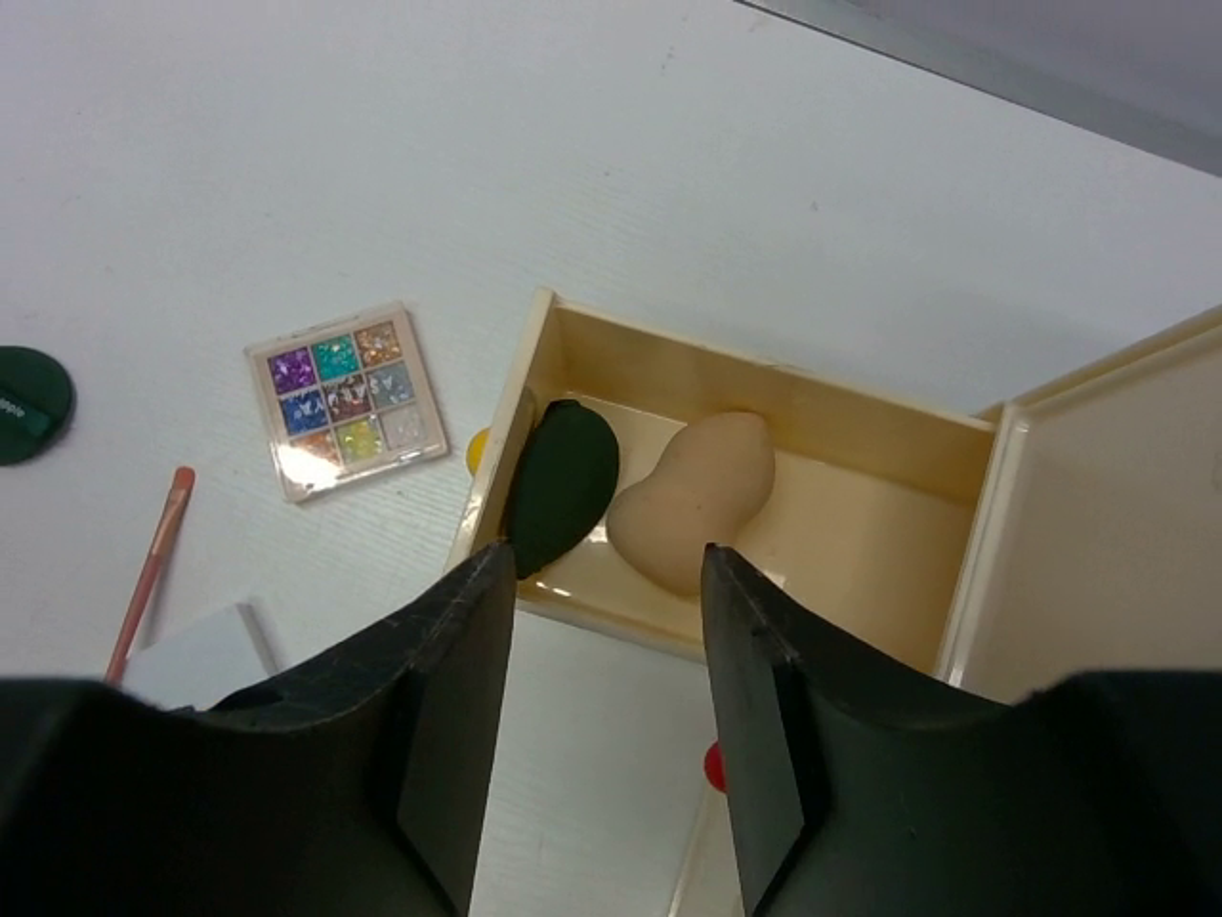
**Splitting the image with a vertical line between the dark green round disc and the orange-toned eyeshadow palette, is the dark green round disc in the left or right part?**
left

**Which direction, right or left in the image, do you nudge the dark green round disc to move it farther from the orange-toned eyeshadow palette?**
left

